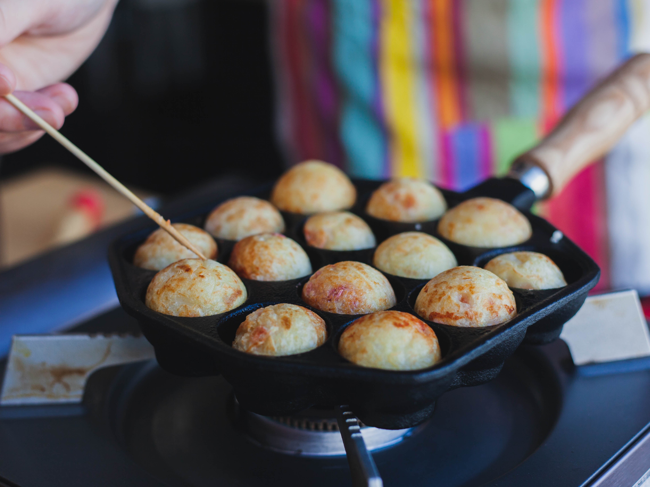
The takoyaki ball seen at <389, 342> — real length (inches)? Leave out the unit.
1.5
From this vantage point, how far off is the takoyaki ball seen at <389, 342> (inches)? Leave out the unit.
13.8
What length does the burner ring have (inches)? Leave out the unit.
3.2
